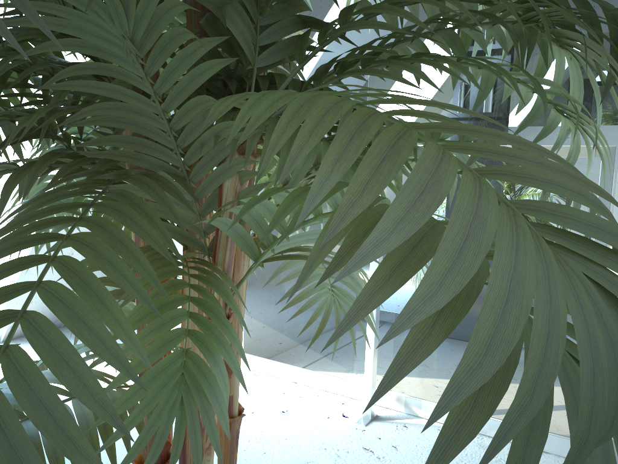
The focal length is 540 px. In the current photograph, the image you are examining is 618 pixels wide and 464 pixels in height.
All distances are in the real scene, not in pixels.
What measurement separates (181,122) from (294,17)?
0.53 ft

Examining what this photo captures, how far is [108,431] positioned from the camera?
486mm

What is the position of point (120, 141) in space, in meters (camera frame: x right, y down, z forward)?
(-0.16, -0.08, 0.46)

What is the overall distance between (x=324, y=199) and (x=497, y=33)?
40cm

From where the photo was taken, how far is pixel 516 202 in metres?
0.21

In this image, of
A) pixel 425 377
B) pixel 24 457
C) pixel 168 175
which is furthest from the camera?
pixel 425 377

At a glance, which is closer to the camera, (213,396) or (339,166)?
(339,166)

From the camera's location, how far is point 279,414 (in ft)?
5.61

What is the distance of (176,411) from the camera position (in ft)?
1.26

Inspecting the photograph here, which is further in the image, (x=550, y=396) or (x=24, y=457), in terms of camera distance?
(x=24, y=457)

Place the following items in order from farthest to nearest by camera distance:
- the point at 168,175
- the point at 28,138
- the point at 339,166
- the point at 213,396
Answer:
the point at 28,138, the point at 168,175, the point at 213,396, the point at 339,166

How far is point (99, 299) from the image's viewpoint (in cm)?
35

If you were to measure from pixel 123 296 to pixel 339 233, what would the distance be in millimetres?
248

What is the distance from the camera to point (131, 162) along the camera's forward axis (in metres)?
0.48

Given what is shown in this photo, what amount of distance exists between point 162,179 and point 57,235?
0.11 meters

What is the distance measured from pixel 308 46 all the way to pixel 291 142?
0.15 meters

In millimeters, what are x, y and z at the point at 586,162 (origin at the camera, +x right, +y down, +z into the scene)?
(744, -185, 1433)

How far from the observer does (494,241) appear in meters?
0.30

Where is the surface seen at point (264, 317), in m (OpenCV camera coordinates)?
(-0.17, 0.33, 2.04)

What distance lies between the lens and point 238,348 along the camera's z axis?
44 centimetres

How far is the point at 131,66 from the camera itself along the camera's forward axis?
41cm

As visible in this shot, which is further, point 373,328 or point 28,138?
point 373,328

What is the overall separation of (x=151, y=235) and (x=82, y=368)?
12 centimetres
